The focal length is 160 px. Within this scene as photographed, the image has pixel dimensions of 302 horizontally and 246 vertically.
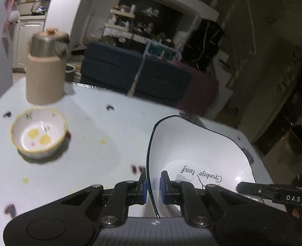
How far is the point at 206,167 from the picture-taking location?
18.7 centimetres

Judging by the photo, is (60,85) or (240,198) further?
(60,85)

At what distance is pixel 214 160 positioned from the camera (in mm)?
193

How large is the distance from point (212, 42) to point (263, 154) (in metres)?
2.028

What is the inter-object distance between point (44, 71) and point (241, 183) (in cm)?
50.9

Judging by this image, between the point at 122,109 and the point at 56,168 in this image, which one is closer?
the point at 56,168

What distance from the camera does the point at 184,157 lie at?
0.606 feet

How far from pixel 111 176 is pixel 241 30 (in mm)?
2393

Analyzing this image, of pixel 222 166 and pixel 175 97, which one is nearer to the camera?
pixel 222 166

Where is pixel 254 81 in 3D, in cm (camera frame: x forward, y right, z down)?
(230.1, 184.2, -80.6)

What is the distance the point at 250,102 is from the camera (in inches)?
99.64

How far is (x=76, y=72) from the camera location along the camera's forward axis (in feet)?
5.935

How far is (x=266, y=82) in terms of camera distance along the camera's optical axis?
2.156m

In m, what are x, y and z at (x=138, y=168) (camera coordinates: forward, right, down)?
(0.371, -0.031, 0.111)

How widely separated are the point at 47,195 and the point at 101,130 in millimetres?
234

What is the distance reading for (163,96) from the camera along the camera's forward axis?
1137mm

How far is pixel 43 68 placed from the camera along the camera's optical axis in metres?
0.338
